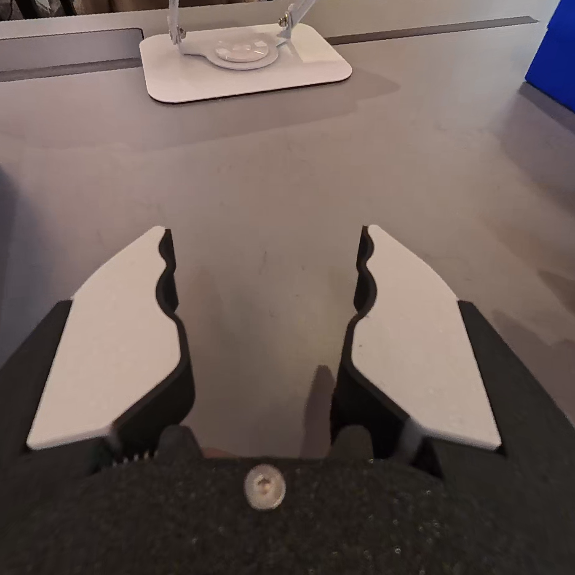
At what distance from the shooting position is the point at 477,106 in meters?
0.34

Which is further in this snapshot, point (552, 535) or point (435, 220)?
point (435, 220)

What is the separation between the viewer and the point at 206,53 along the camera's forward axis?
13.99 inches

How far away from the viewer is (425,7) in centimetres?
49.3

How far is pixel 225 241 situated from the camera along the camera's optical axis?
227 millimetres

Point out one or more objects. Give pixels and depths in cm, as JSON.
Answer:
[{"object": "grey table", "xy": [259, 180], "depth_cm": 26.2}]

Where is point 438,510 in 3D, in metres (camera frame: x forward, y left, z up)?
(0.052, -0.020, -0.030)

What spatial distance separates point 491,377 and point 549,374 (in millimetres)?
156

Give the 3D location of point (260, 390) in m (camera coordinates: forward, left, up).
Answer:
(0.178, 0.014, -0.050)

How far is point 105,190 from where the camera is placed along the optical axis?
24.6 cm

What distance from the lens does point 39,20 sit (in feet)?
1.33

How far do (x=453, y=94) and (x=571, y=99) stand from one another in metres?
0.11

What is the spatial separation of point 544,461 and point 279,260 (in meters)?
0.17

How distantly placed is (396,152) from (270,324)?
0.20 m

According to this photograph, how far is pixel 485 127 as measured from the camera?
319 mm

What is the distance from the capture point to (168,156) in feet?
0.89

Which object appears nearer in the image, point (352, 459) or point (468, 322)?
point (352, 459)

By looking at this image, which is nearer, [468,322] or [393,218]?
[468,322]
